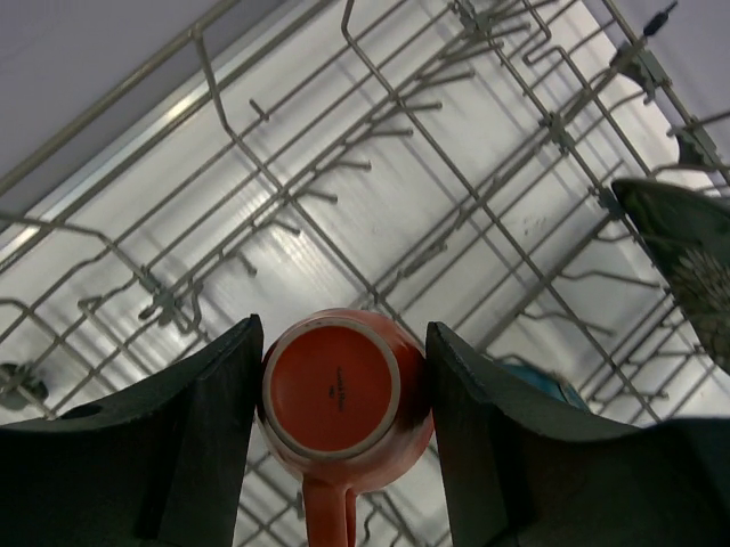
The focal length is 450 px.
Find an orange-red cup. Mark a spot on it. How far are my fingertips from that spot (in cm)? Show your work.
Where the fingertips would meet: pixel (345, 329), depth: about 14.9 cm
Orange-red cup: pixel (343, 409), depth: about 11.6 cm
Forward = object depth - fingertip depth = 11.6 - 14.9 = -3.3 cm
Right of the fingertips: about 0.1 cm
Down from the fingertips: about 1.7 cm
Distance = sqrt(forward^2 + right^2 + down^2) = sqrt((-3.3)^2 + 0.1^2 + 1.7^2) = 3.7 cm
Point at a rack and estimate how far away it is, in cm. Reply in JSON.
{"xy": [132, 301], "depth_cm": 33.0}
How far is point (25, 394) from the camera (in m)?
0.28
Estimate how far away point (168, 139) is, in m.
0.34
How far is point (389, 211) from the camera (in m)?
0.37
